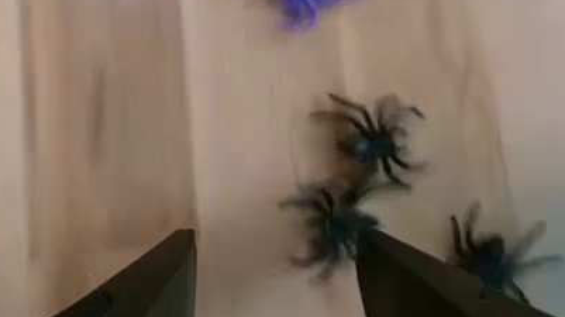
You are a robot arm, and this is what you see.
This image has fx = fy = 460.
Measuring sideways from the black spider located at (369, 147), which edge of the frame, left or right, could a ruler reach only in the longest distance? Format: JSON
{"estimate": "left"}
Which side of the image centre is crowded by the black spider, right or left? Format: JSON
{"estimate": "right"}
